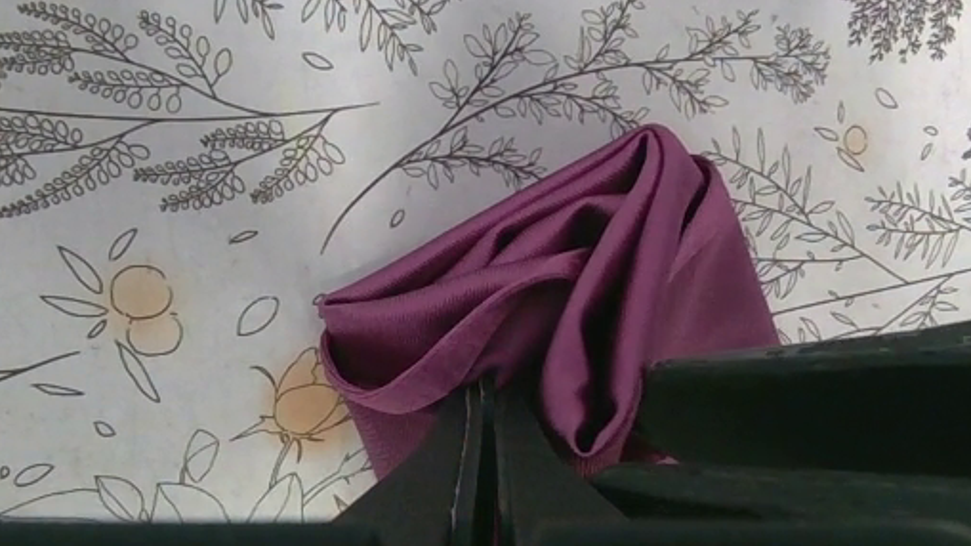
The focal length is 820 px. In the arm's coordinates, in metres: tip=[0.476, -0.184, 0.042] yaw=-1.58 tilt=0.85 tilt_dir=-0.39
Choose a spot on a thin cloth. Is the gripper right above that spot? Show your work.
Thin cloth: at (590, 281)
Where the gripper would land: (489, 394)
Error right in the image ~ 0.017 m
Error up in the image ~ 0.021 m
Image right, in the arm's axes = (cos(yaw), sin(yaw)) = (cos(-1.58), sin(-1.58)) = (-0.009, -1.000)
Image up, in the arm's axes = (-sin(yaw), cos(yaw)) = (1.000, -0.009)
Move = error right * image right + error up * image up = 0.017 * (-0.009, -1.000) + 0.021 * (1.000, -0.009) = (0.021, -0.017) m
Goal = tip + move = (0.476, -0.184) + (0.021, -0.017) = (0.497, -0.201) m
Distance to move = sqrt(0.021**2 + (-0.017)**2) = 0.027 m
Lined up (within 0.02 m)? 0.027 >= 0.02, so no
